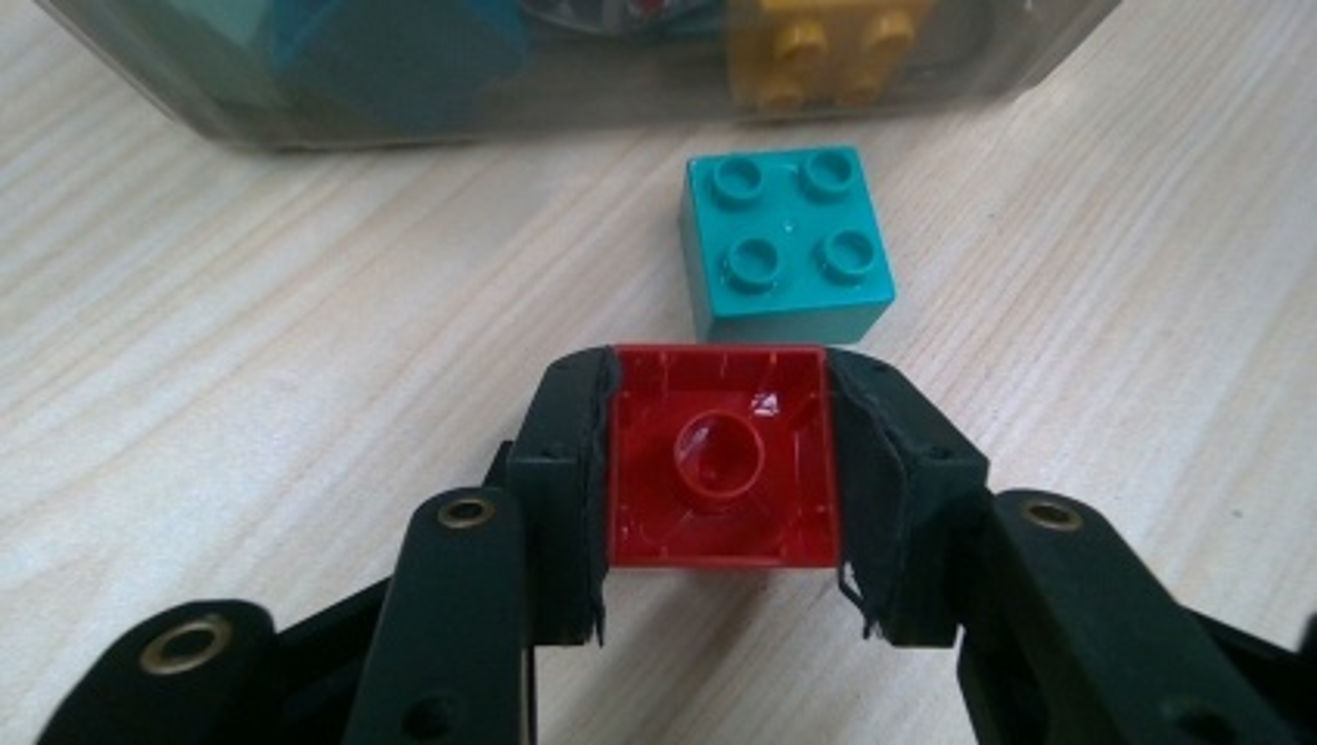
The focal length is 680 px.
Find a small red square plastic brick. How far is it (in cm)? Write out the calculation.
Position in the image: (719, 448)
Opposite edges: (723, 349), (723, 566)
Apparent size = 566 - 349 = 217 px
Physical size: about 2.8 cm
Distance = focal length * physical size / apparent size = 680 * 2.8 / 217 = 8.8 cm
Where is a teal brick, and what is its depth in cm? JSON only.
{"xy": [787, 271], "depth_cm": 11.4}
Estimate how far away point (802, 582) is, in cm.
11.5
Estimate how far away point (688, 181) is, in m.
0.12
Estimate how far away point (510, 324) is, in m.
0.13
